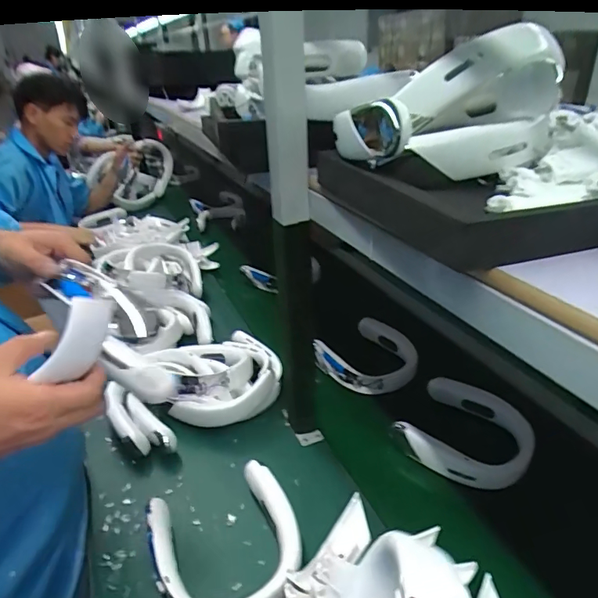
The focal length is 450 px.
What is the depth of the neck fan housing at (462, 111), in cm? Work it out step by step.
Edge pixels: (336, 150), (565, 60)
Real span ≈ 25.3 cm
Span in the image = sqrt((565 - 336)^2 + (150 - 60)^2) = 246 px
Distance from the camera = focal length * real span / span in the image = 450 * 25.3 / 246 = 46.3 cm
